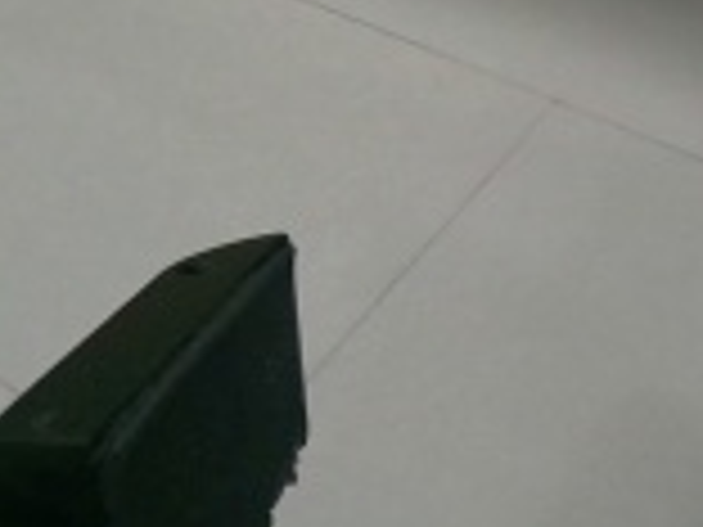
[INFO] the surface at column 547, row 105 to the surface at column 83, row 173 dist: 0.084 metres
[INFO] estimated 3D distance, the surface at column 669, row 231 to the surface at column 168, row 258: 0.083 metres
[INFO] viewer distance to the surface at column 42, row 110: 0.203 metres
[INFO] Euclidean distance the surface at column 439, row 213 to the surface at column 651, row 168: 0.037 metres
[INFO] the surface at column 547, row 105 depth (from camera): 0.177 metres
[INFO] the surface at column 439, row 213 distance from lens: 0.167 metres
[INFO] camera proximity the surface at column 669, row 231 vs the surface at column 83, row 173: The surface at column 669, row 231
